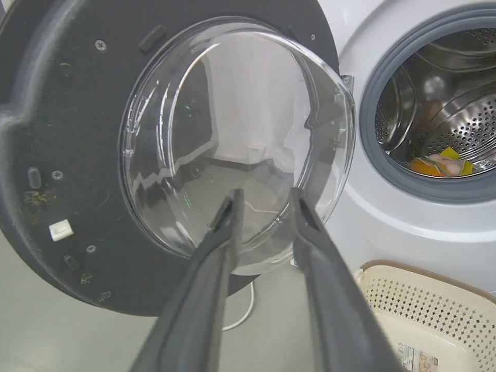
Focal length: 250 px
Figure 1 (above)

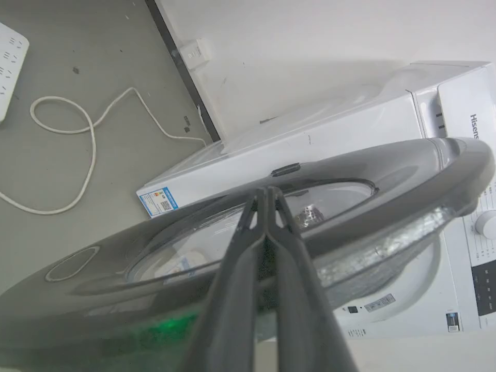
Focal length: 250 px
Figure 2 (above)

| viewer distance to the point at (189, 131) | 107.2cm |
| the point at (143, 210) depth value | 78.4cm |
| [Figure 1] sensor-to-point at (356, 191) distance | 55.4cm |
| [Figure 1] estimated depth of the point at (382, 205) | 54.1cm |
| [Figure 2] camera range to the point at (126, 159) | 78.4cm |
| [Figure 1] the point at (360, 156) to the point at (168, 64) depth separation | 29.9cm |
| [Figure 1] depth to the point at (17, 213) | 19.5cm |
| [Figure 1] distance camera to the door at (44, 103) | 19.2cm |
